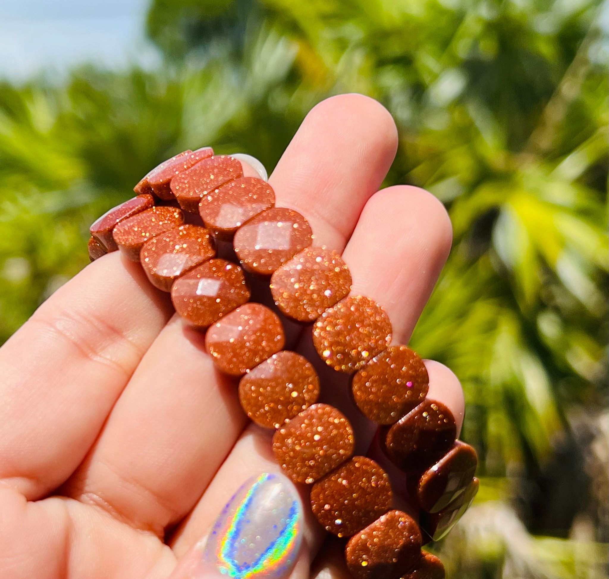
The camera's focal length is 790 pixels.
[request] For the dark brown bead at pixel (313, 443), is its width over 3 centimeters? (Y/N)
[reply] N
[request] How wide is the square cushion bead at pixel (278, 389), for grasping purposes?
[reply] 1.3 centimeters
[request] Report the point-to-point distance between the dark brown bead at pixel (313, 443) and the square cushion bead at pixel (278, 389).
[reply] 1.0 centimeters
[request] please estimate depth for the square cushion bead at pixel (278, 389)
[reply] 12.5 centimeters
